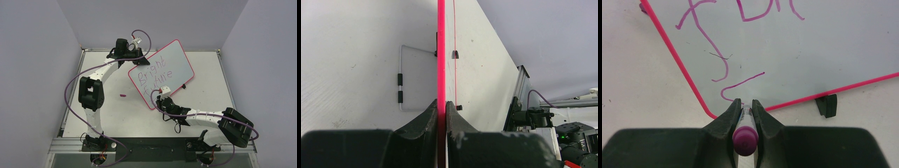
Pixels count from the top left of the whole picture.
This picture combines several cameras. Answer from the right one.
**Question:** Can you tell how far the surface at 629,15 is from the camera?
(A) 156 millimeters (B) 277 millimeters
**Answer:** (B) 277 millimeters

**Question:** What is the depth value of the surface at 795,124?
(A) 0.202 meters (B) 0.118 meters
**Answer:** (A) 0.202 meters

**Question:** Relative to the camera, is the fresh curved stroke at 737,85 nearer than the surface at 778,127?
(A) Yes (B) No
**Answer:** (B) No

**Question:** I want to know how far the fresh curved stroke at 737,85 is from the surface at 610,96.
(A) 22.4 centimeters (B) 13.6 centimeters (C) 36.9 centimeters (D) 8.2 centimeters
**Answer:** (A) 22.4 centimeters

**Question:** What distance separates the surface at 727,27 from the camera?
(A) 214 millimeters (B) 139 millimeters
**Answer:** (B) 139 millimeters

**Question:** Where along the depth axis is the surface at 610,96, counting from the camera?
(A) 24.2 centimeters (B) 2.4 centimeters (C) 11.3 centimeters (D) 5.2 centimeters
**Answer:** (A) 24.2 centimeters

